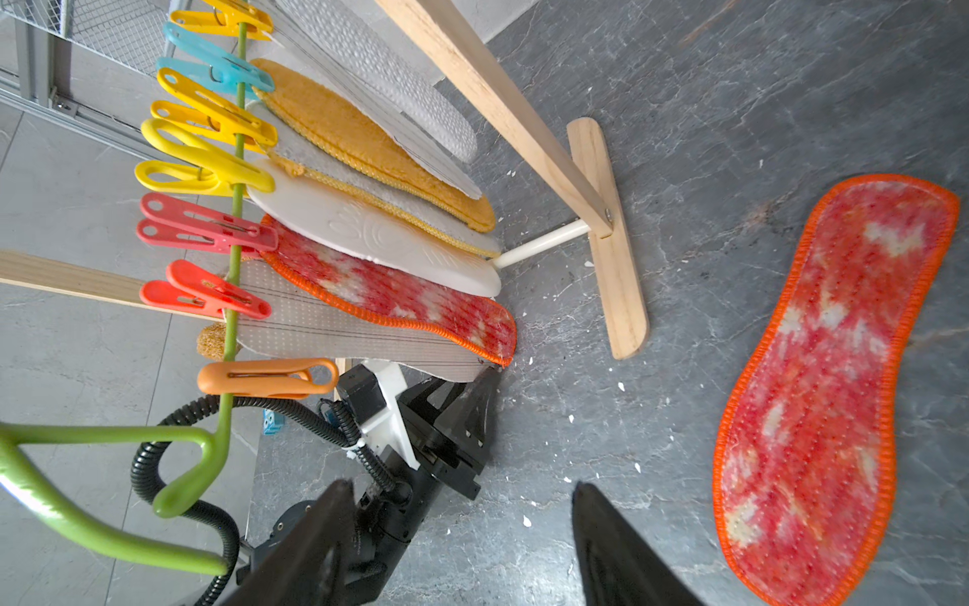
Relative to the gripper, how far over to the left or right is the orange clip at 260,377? 9.8 centimetres to the left
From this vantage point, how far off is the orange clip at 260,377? 15.9 centimetres
